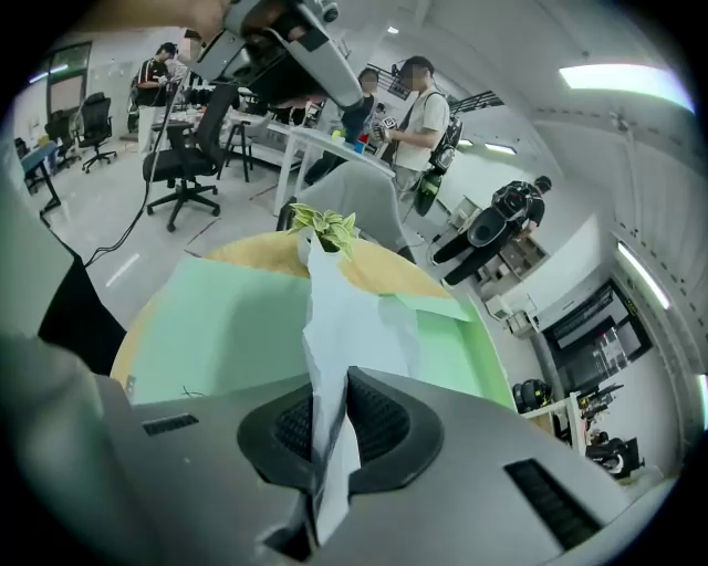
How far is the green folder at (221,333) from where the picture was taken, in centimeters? 13.5cm from the camera.
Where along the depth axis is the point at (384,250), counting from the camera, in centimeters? Looks like 35.6cm.
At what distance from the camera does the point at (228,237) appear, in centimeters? Maybe 104.8cm.
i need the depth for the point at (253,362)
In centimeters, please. That's 13.5cm.
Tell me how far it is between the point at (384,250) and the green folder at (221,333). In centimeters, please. Roughly 32.1cm.
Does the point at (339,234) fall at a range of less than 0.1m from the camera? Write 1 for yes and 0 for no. 0
